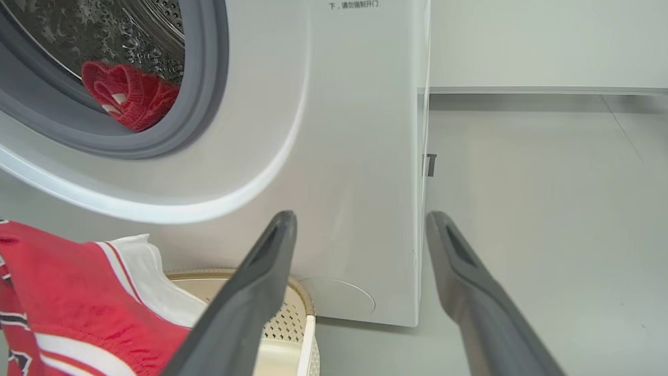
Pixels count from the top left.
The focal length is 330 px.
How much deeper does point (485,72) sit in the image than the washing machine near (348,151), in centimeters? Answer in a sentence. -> How much farther point (485,72) is than the washing machine near (348,151) from the camera: 49.7 cm.
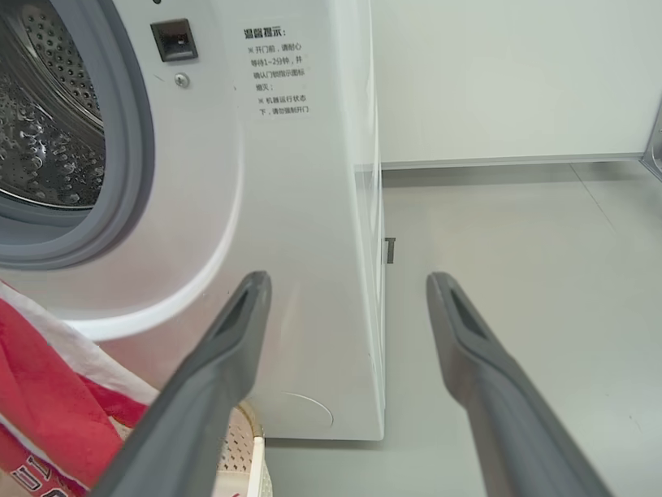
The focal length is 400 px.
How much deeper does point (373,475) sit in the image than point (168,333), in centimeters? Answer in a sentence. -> How much farther point (373,475) is than point (168,333) from the camera: 9.8 cm.
